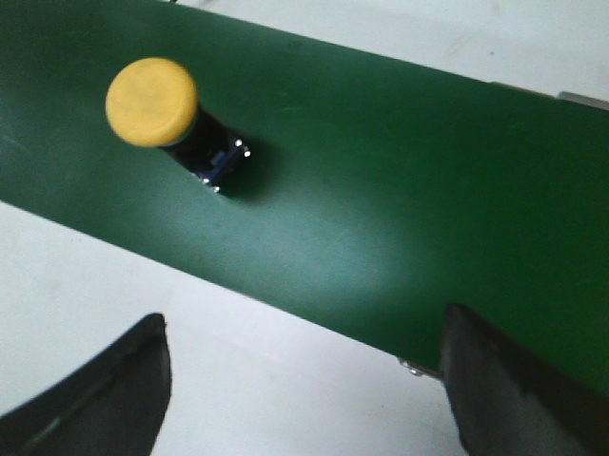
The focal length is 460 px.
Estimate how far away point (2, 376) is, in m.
0.318
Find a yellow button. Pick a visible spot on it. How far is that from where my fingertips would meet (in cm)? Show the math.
Where the fingertips would meet: pixel (310, 344), depth: about 11.7 cm
Yellow button: pixel (150, 99), depth: about 16.6 cm
Ahead = object depth - fingertip depth = 16.6 - 11.7 = 4.9 cm
Right of the fingertips: about -5.6 cm
Down from the fingertips: about -7.4 cm
Total distance = sqrt(ahead^2 + right^2 + down^2) = sqrt(4.9^2 + (-5.6)^2 + (-7.4)^2) = 10.5 cm
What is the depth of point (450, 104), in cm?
23.9
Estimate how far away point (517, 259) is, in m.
0.221
